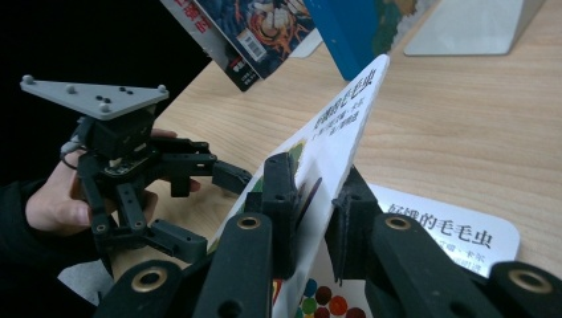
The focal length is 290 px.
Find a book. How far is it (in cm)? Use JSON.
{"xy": [223, 54], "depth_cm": 38.2}
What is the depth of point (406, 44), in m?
0.274
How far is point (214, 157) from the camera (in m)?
0.272
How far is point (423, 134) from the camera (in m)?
0.201
